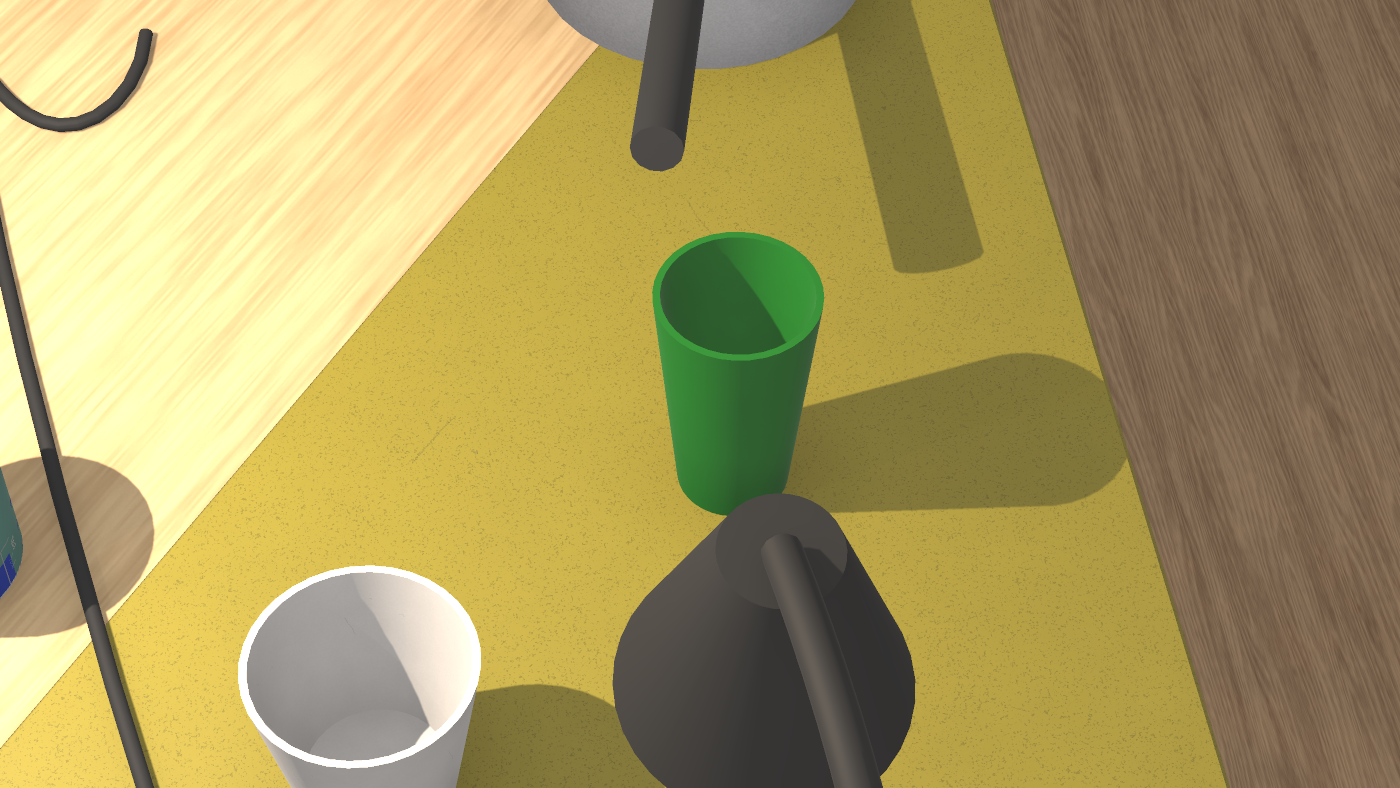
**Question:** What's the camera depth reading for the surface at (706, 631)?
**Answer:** roughly 81.6 cm

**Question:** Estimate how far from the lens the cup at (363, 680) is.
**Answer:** roughly 102.3 cm

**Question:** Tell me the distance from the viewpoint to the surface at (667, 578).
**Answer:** roughly 86.1 cm

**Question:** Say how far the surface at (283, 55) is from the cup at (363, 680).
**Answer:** roughly 37.4 cm

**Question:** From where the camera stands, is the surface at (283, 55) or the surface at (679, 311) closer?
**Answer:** the surface at (679, 311)

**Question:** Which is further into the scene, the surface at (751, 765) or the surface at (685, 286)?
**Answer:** the surface at (685, 286)

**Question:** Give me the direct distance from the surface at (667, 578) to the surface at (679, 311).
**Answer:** roughly 22.0 cm

